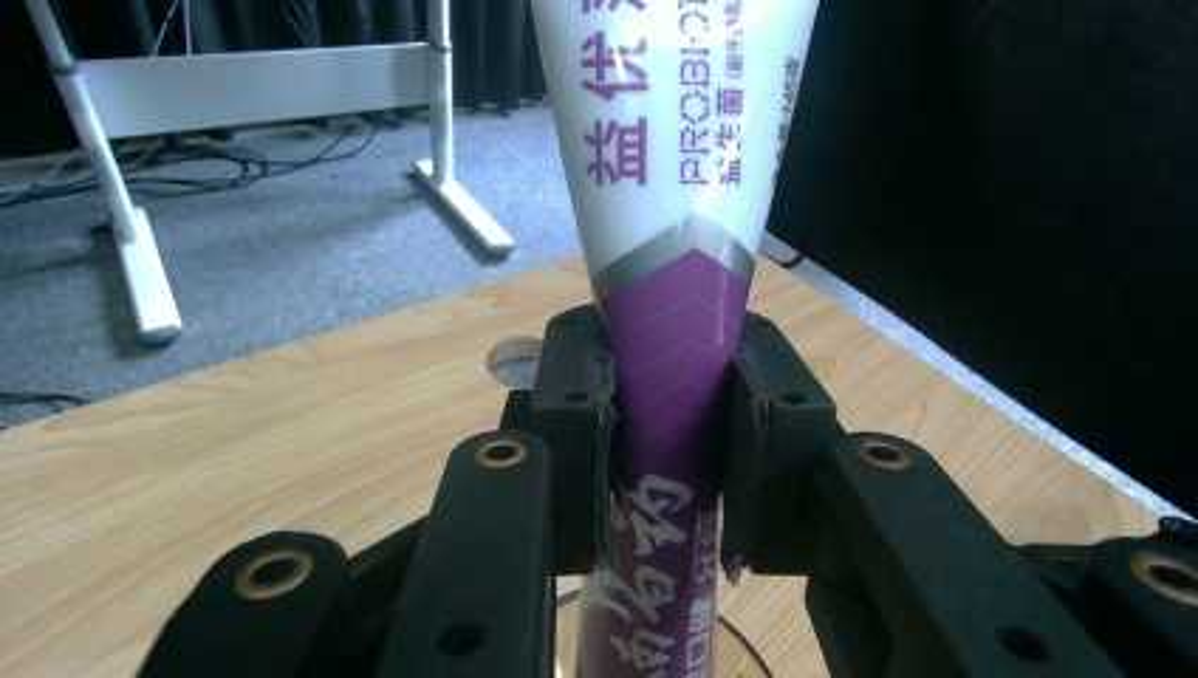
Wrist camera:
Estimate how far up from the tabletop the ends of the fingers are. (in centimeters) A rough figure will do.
The tips are 19 cm up.
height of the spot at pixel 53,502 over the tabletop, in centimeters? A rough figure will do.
Its height is 0 cm.
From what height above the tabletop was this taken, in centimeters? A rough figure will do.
It's 26 cm up.
